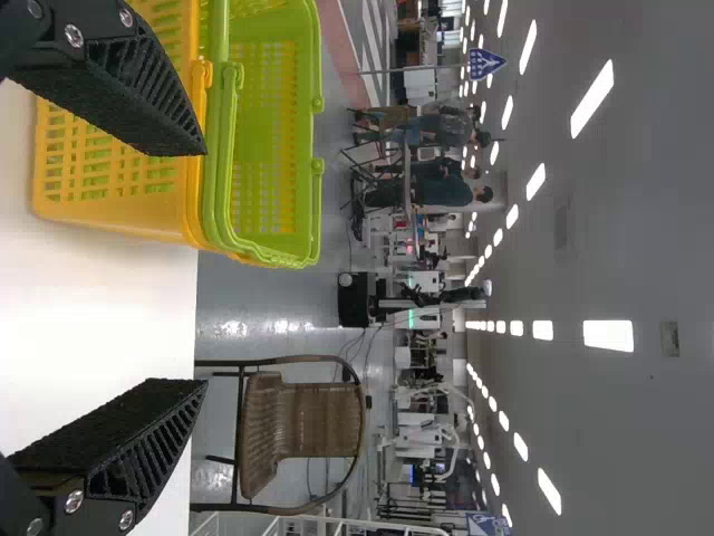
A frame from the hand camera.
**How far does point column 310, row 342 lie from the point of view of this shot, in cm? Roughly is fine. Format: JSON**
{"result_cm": 363}

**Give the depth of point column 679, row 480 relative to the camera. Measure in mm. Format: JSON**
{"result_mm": 3054}

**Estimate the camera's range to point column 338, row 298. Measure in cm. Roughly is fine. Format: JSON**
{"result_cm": 459}

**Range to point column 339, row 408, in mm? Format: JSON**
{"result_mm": 1920}

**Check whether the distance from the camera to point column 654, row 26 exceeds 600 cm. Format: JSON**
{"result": false}

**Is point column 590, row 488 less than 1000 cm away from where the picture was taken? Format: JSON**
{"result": true}

